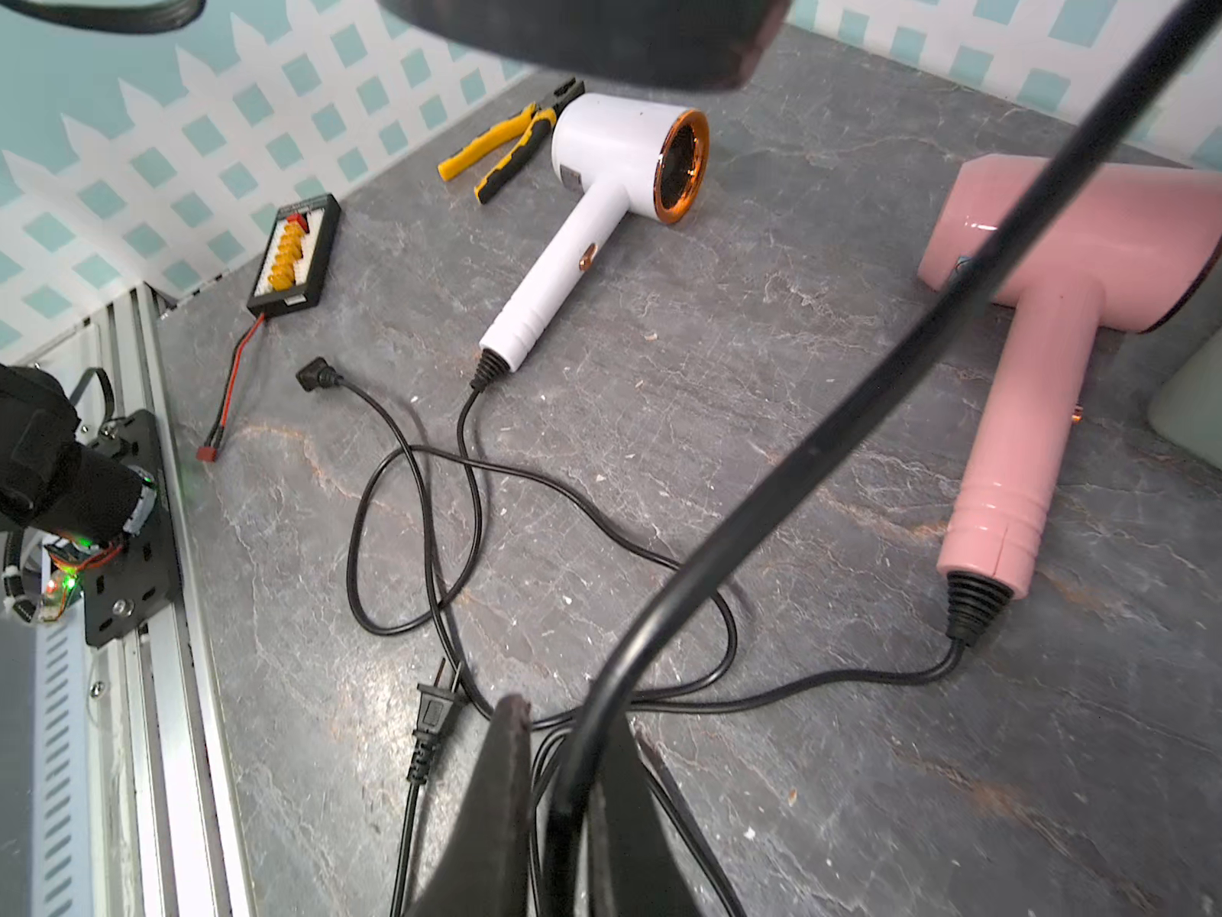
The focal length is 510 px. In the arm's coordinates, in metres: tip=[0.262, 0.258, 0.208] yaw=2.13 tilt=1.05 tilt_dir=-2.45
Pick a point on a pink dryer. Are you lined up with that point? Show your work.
Pink dryer: pixel (1094, 238)
Spot straight below the gripper: (636, 778)
Gap right in the image ≈ 0.258 m
Gap up in the image ≈ 0.220 m
Image right, in the arm's axes = (cos(yaw), sin(yaw)) = (cos(2.13), sin(2.13)) = (-0.531, 0.848)
Image up, in the arm's axes = (-sin(yaw), cos(yaw)) = (-0.848, -0.531)
Move = gap right · image right + gap up · image up = 0.258 · (-0.531, 0.848) + 0.220 · (-0.848, -0.531) = (-0.324, 0.102) m
New position = tip + move = (0.262, 0.258) + (-0.324, 0.102) = (-0.062, 0.360) m
Length of the move = √((-0.324)² + 0.102²) = 0.340 m
Lined up (within 0.02 m)? 0.340 ≥ 0.02, so no
